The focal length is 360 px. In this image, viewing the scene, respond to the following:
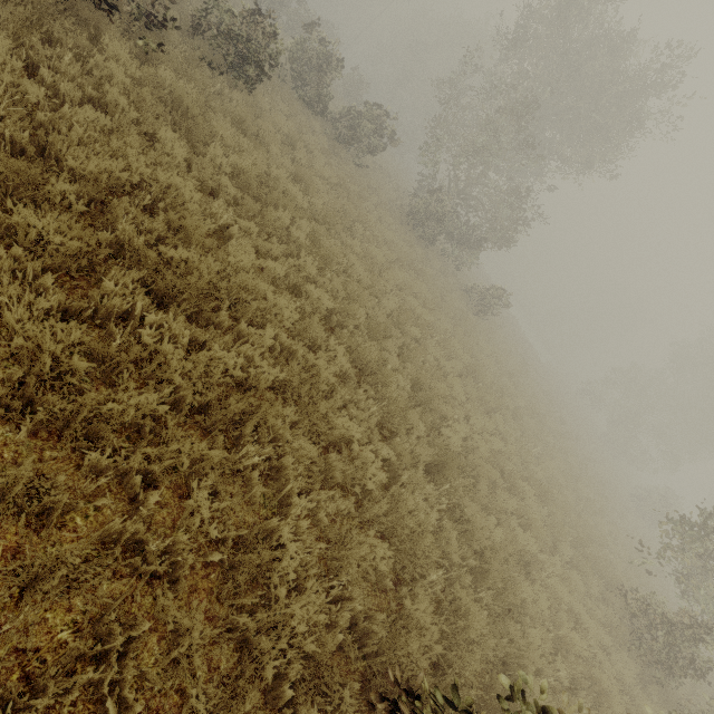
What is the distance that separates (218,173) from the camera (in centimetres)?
704

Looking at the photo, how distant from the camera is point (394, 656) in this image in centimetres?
389

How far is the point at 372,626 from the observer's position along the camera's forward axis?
3855 mm

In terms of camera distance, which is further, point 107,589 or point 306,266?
point 306,266

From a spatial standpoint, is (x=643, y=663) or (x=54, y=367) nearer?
(x=54, y=367)

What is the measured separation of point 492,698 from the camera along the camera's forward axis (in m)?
4.21

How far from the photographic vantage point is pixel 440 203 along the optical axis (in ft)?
64.7

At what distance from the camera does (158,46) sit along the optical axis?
743 cm

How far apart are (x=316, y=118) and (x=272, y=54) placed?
7138mm

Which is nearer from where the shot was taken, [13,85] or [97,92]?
[13,85]

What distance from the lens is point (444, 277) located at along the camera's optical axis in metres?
19.8

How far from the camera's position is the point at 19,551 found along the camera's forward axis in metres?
2.43

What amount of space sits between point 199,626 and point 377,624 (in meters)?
2.10

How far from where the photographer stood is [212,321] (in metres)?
4.86

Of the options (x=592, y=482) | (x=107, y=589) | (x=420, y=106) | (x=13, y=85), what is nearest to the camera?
(x=107, y=589)

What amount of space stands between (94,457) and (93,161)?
3.42 m

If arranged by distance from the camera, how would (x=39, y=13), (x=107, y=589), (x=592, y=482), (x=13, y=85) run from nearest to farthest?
(x=107, y=589)
(x=13, y=85)
(x=39, y=13)
(x=592, y=482)

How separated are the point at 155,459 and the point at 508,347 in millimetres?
21667

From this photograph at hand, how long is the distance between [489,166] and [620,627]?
20.9 metres

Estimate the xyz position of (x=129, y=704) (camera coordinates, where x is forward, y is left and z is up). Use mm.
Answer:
(2320, 1476, -2259)

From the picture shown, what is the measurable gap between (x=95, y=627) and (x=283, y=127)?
13.5 metres
